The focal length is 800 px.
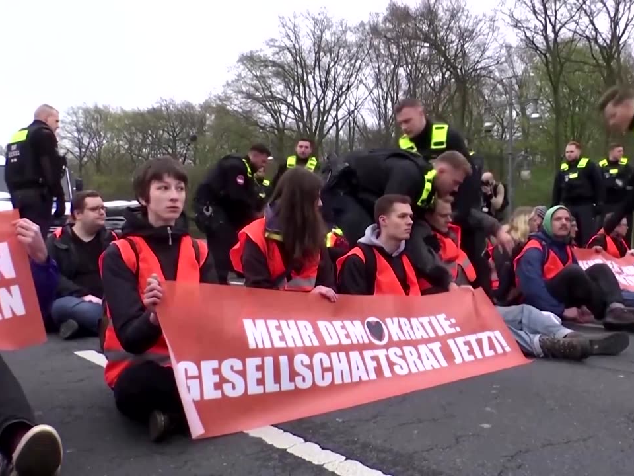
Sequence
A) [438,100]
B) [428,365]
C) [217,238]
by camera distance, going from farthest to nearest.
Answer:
1. [438,100]
2. [217,238]
3. [428,365]

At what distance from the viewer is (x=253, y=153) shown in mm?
9012

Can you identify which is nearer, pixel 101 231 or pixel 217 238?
pixel 101 231

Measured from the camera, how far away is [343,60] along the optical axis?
42.5 meters

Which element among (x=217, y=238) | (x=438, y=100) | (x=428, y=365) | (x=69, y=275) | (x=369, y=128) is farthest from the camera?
(x=369, y=128)

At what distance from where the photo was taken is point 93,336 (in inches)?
244

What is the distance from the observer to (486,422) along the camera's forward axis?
3454mm

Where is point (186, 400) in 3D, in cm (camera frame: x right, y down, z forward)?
(-52, 66, 324)

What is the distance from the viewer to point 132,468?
302 cm

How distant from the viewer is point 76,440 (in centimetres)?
339

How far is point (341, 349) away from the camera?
3.97m

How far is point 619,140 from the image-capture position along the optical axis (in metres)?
18.9

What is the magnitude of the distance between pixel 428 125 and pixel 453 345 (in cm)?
239

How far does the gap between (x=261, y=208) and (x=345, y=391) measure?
498 cm

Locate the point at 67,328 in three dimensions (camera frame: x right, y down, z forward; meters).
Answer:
(-1.88, 0.68, 6.07)

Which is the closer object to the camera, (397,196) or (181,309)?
(181,309)

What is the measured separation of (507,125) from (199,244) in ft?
123

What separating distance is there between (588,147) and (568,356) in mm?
35026

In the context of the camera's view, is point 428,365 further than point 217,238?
No

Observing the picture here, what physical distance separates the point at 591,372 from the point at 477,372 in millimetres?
635

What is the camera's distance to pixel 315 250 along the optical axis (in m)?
4.35

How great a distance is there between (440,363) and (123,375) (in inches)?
70.1

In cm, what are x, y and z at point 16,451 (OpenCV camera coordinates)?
(-98, 70, 265)
